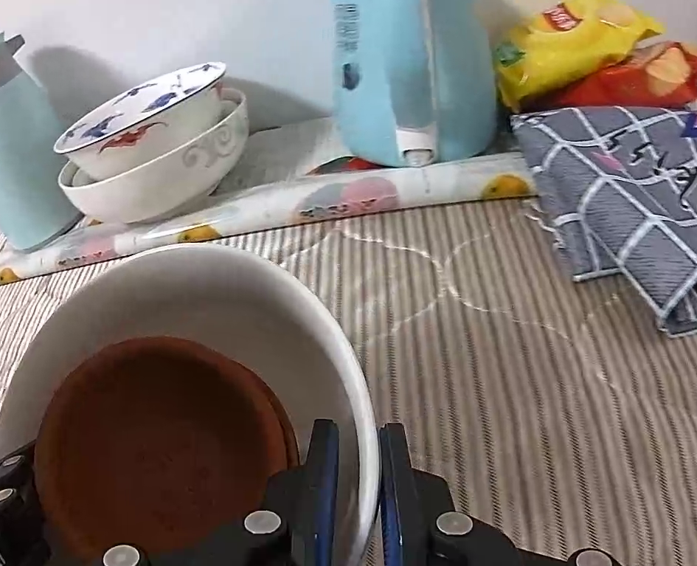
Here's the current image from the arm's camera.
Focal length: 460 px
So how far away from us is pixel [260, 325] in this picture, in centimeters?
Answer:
Roughly 13.3 cm.
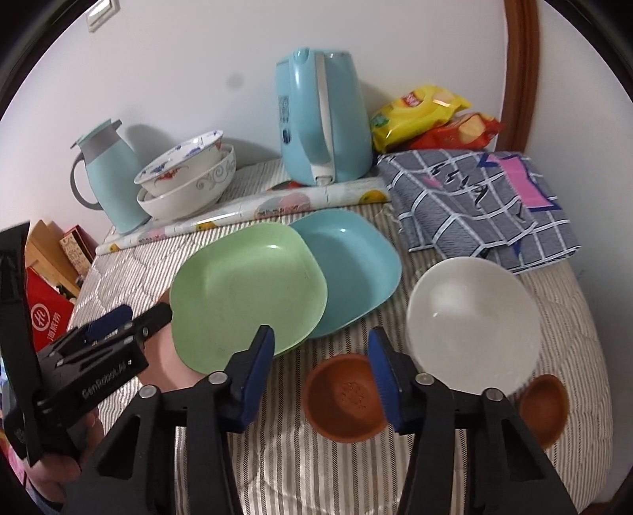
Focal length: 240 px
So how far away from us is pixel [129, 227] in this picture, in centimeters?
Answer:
Roughly 38.4 cm.
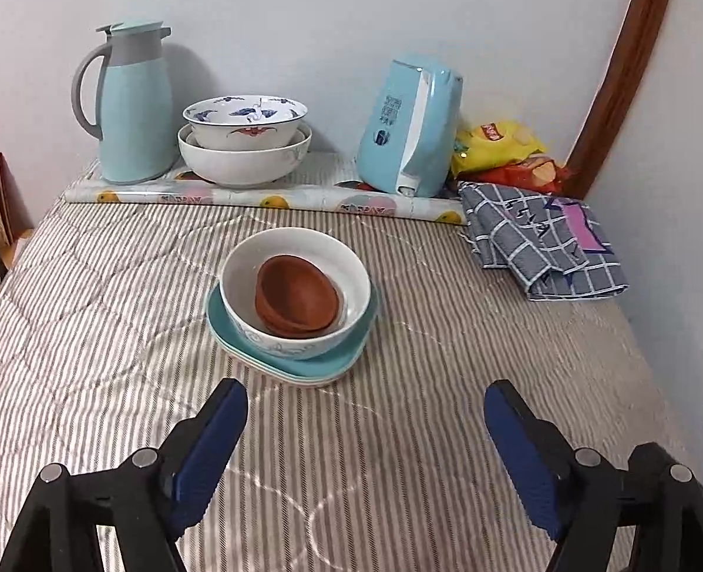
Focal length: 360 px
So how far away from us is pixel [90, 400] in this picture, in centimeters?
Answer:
Roughly 24.8 cm.
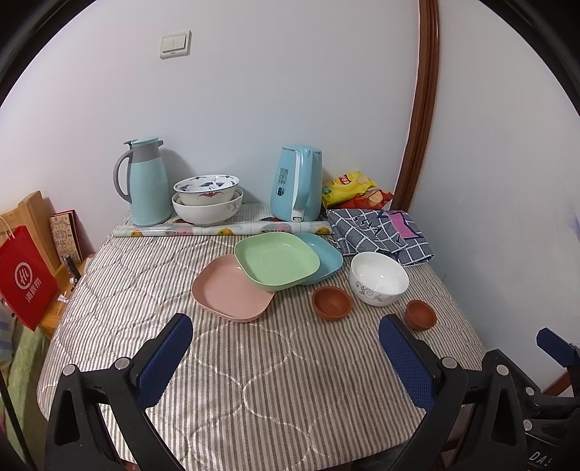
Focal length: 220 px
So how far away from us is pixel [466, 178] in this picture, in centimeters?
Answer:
Roughly 46.6 cm.
